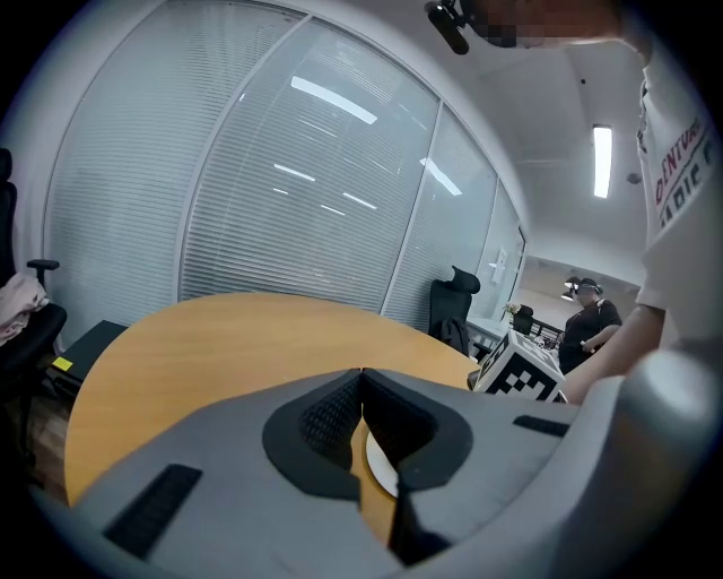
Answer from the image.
From this vantage point, how far off is pixel (407, 333)?
[A] 406 mm [B] 133 mm [C] 709 mm [D] 232 mm
C
Going by depth from the camera, is pixel (275, 150) the nearer one relative to pixel (373, 353)?
[A] Yes [B] No
B
the depth at pixel (209, 303)?
[A] 237 mm [B] 435 mm [C] 796 mm
B
Camera distance of pixel (331, 264)?
[A] 828 mm [B] 412 mm [C] 205 mm
A
quick q: pixel (476, 218) under 2600 mm from the cam?
[A] No [B] Yes
B
Work out how far pixel (367, 303) is from the camera's viewpoint.
[A] 989 mm [B] 1428 mm
A
